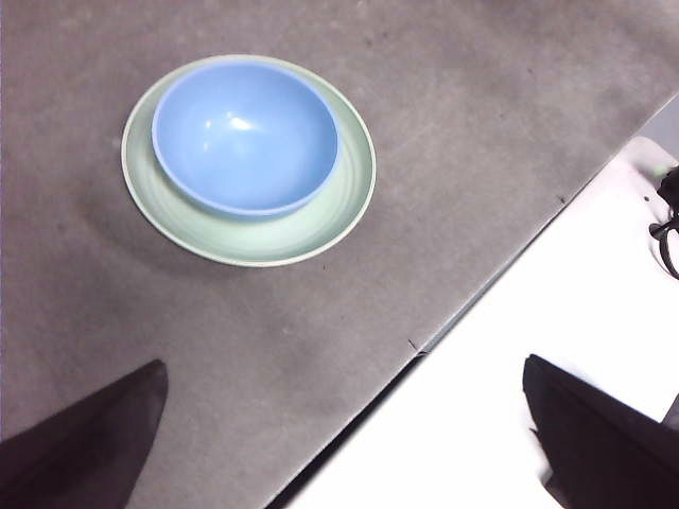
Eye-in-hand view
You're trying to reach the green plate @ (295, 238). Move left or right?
Left, no doubt.
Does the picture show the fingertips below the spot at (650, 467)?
No.
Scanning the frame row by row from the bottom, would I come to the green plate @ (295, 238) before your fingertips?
No.
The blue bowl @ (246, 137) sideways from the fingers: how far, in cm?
Around 8.9 centimetres left.
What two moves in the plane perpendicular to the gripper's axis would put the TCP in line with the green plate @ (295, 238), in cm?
Shift 4.3 centimetres left and 5.3 centimetres down.
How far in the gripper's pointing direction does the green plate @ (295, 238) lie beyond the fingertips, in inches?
About 10.4 inches, forward only.
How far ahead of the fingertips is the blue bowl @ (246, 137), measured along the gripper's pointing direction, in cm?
Around 32.3 centimetres forward.
